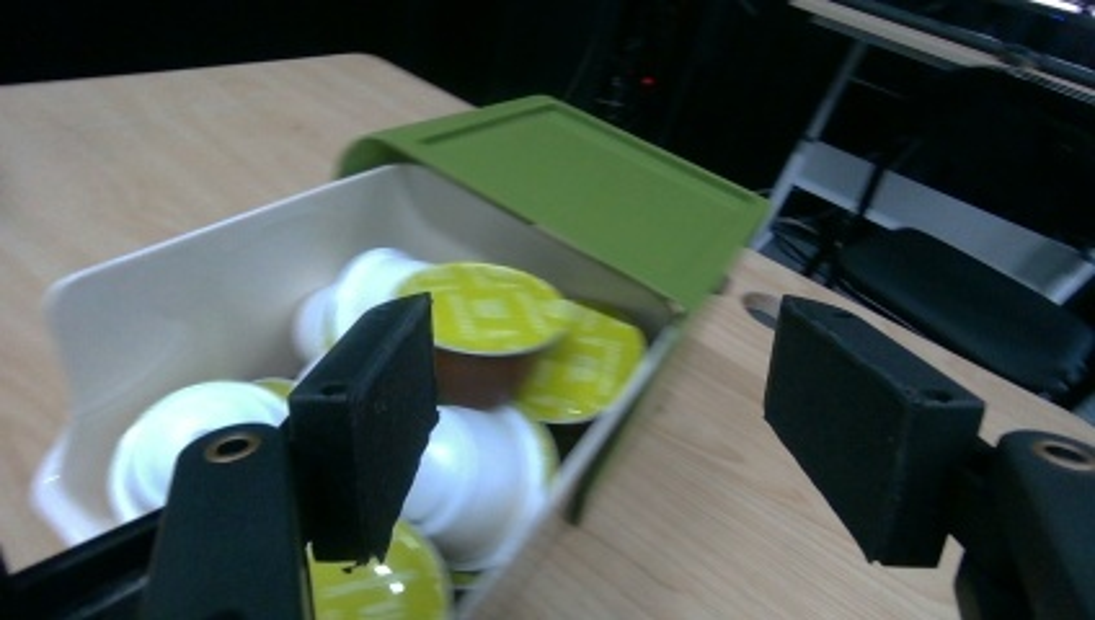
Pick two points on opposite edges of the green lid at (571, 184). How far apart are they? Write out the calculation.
True span ~ 13.9 cm
Edges: (416, 124), (736, 249)
Span in pixels = sqrt((736 - 416)**2 + (249 - 124)**2) = 344 px
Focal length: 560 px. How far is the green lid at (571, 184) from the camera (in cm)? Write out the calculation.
Distance = focal length * true span / span in pixels = 560 * 13.9 / 344 = 22.6 cm
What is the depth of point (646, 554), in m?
0.250
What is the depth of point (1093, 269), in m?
1.397
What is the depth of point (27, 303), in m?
0.274
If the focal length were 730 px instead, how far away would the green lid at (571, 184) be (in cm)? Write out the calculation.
Distance = focal length * true span / span in pixels = 730 * 13.9 / 344 = 29.5 cm
